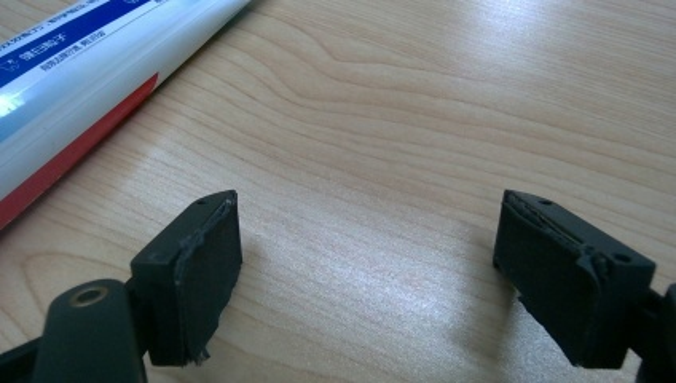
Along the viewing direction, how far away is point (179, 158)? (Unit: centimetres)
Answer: Point (179, 158) sits about 12.4cm away.
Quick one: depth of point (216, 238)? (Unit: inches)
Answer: 2.9in from the camera.
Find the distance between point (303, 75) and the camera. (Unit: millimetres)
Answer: Roughly 143mm.
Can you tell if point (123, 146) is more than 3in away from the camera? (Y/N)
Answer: Y
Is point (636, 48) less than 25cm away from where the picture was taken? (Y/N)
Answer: Y
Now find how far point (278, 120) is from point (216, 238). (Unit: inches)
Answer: Roughly 2.7in in a straight line.
